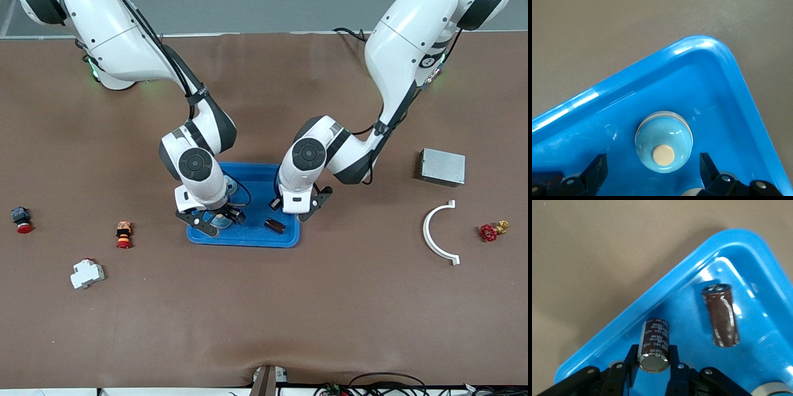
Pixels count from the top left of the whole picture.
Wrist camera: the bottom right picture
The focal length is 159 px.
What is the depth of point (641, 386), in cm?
21.0
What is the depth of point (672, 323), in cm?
18.3
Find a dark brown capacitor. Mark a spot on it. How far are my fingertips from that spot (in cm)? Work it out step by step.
Where the fingertips would meet: at (653, 359), depth ≈ 16.4 cm
Dark brown capacitor: at (654, 345), depth ≈ 13.8 cm
Forward = object depth − fingertip depth = 13.8 − 16.4 = -2.6 cm
Right of the fingertips ≈ 0.2 cm
Down from the fingertips ≈ -2.2 cm
Straight-line distance = √(forward² + right² + down²) = √((-2.6)² + 0.2² + (-2.2)²) = 3.4 cm
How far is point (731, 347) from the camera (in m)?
0.195
